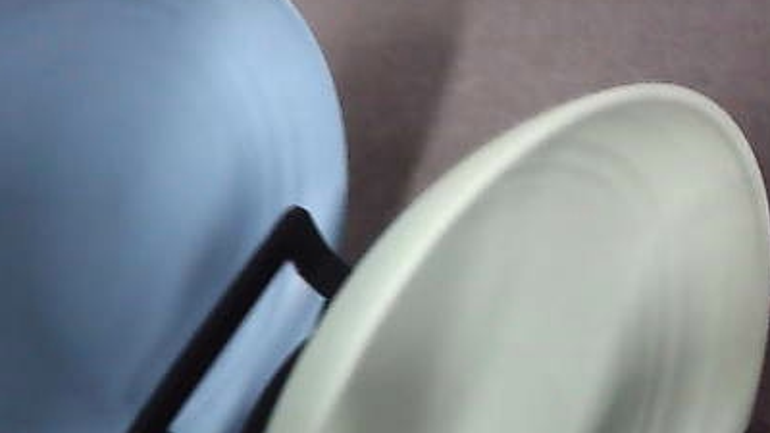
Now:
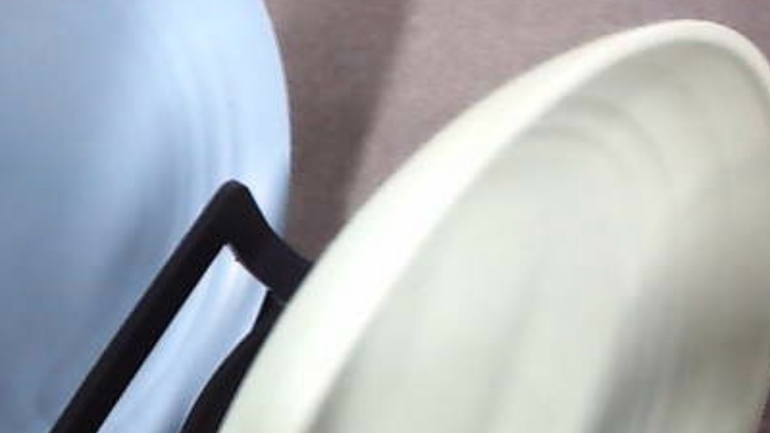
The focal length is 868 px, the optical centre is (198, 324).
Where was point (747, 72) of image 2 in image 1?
[711, 121]
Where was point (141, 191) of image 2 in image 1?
[216, 215]
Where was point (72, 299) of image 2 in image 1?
[156, 305]
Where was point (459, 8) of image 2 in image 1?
[499, 55]
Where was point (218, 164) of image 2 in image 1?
[283, 190]
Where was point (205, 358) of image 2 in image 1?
[268, 360]
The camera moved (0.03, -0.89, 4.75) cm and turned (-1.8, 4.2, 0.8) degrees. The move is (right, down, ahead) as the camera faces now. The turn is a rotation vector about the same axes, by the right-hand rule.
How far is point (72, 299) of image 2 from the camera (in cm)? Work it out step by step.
Match in image 1: (156, 305)
Lens distortion: small
Without the rotation = (156, 305) rotated by (1.8, -4.2, -0.8) degrees = (91, 279)
Disparity in y = 279 - 299 = -20 px
Pixels from centre = 279 - 324 = -45 px
Depth = (focal length × move down - pixels from centre × move ahead) / disparity = (868 × (-0.89) - (-45) × 4.75) / (-20) = (-772.52 - (-213.75)) / (-20) = -558.77 / (-20) = 27.9 cm
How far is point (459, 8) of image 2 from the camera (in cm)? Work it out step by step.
Match in image 1: (499, 55)
Lens distortion: small
Without the rotation = (499, 55) rotated by (1.8, -4.2, -0.8) degrees = (428, 27)
Disparity in x = 428 - 459 = -31 px
Pixels from centre = 428 - 198 = 230 px
Depth = (focal length × move right - pixels from centre × move ahead) / disparity = (868 × 0.03 - 230 × 4.75) / (-31) = (26.04 - 1092.5) / (-31) = -1066.46 / (-31) = 34.4 cm
